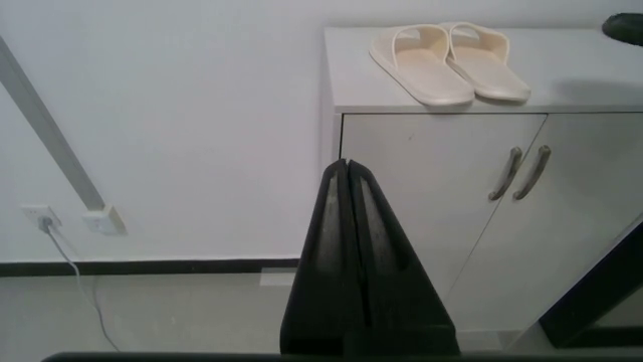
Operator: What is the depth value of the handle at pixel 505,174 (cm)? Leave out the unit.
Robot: 48.2
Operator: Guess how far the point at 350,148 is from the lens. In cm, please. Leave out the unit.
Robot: 42.6
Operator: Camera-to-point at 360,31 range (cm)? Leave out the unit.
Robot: 59.8
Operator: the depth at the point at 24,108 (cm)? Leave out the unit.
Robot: 66.6
